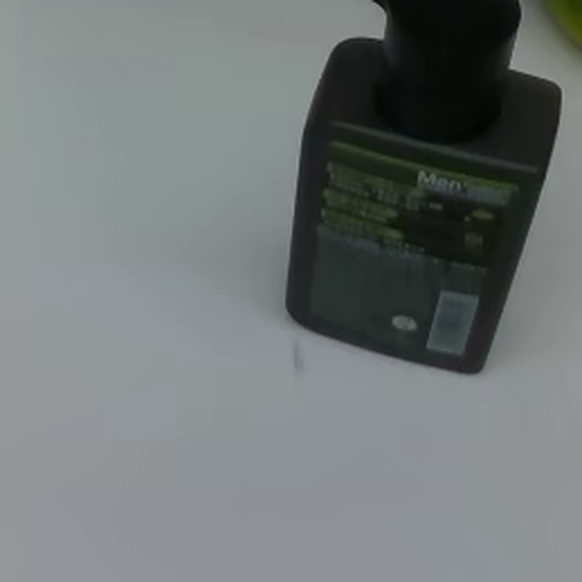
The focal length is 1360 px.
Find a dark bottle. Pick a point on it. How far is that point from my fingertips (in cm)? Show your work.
Where the fingertips would meet: at (227, 455), depth ≈ 12.4 cm
Dark bottle: at (430, 142), depth ≈ 34.7 cm
Forward = object depth - fingertip depth = 34.7 - 12.4 = 22.3 cm
Right of the fingertips ≈ 5.8 cm
Down from the fingertips ≈ -2.5 cm
Total distance = √(forward² + right² + down²) = √(22.3² + 5.8² + (-2.5)²) = 23.2 cm
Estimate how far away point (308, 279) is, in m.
0.401
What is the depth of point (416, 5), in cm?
33.0
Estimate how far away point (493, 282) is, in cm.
37.5
